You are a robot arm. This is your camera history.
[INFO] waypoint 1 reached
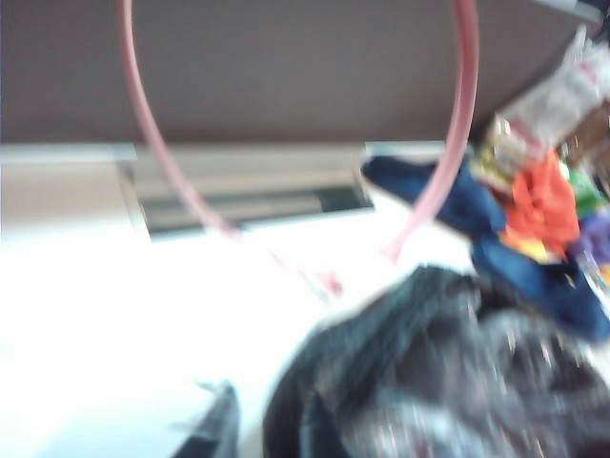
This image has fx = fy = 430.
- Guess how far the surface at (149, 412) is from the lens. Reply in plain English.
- That's 40.5 centimeters.
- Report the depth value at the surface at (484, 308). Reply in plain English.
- 25.4 centimeters or so.
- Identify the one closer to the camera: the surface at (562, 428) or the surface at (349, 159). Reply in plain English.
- That's the surface at (562, 428).
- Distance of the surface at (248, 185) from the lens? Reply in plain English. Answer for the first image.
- 64.3 centimeters or so.
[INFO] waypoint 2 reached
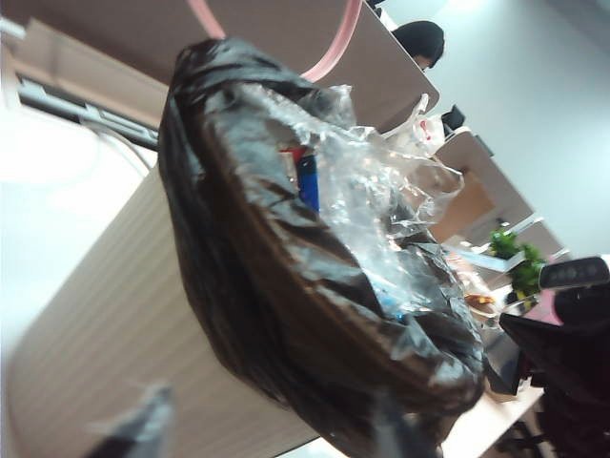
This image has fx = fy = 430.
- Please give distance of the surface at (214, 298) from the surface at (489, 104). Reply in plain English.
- Somewhere around 547.4 centimeters.
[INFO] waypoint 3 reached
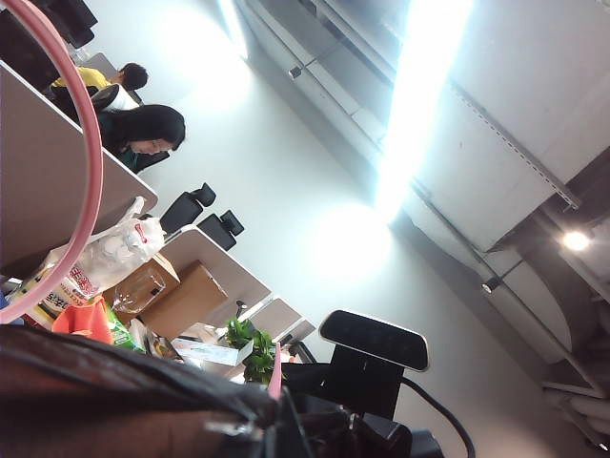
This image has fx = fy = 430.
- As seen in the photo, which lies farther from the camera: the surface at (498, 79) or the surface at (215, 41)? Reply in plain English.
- The surface at (215, 41) is more distant.
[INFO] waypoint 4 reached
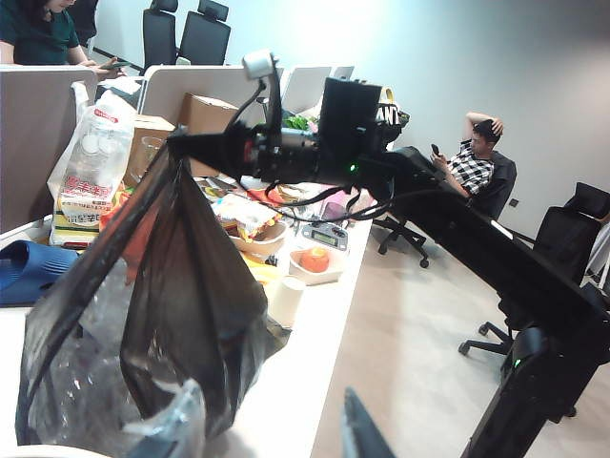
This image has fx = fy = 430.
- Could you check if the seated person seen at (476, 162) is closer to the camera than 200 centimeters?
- no
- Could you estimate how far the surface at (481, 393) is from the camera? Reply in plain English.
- That's 225.8 centimeters.
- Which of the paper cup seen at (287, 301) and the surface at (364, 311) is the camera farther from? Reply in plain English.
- The surface at (364, 311) is the farther one.
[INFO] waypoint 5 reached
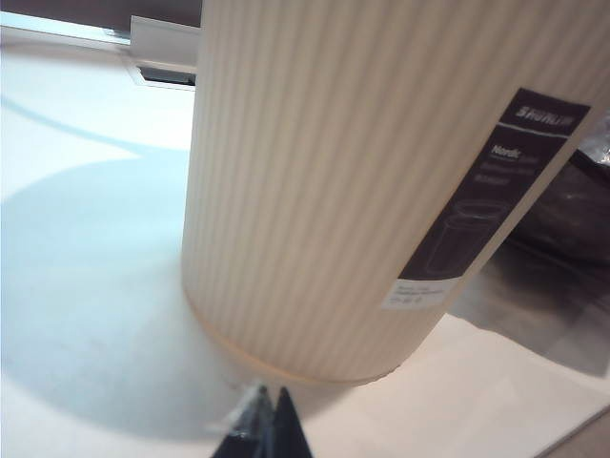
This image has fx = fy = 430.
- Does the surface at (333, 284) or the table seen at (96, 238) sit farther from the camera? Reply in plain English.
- the table seen at (96, 238)
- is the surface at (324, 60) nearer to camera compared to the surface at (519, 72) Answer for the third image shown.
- no
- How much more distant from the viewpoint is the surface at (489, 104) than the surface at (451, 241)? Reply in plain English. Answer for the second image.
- 316.2 centimeters behind.
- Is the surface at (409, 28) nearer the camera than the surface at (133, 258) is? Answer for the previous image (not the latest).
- no
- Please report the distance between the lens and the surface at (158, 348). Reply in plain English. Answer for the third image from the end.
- 123.3 centimeters or so.
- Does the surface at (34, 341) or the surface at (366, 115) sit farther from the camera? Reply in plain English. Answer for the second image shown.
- It would be the surface at (366, 115).
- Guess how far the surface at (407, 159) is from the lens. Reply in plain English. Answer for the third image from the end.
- Looks like 417.8 centimeters.
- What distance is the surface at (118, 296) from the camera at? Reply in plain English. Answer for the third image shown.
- Approximately 100.7 centimeters.
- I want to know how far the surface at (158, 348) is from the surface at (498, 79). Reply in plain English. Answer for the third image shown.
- About 239.8 centimeters apart.
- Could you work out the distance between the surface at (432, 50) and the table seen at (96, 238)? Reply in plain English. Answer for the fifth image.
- Close to 26.6 centimeters.
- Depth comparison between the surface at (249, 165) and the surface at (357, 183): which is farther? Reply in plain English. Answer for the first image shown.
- The surface at (357, 183), it's more distant.
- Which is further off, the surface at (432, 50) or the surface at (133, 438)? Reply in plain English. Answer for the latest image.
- The surface at (133, 438) is deeper.
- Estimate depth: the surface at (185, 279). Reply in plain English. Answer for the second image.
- Somewhere near 18.2 centimeters.
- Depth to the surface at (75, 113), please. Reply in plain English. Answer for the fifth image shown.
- It's roughly 45.0 centimeters from the lens.
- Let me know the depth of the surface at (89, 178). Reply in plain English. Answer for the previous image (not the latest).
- The surface at (89, 178) sits about 88.3 centimeters away.
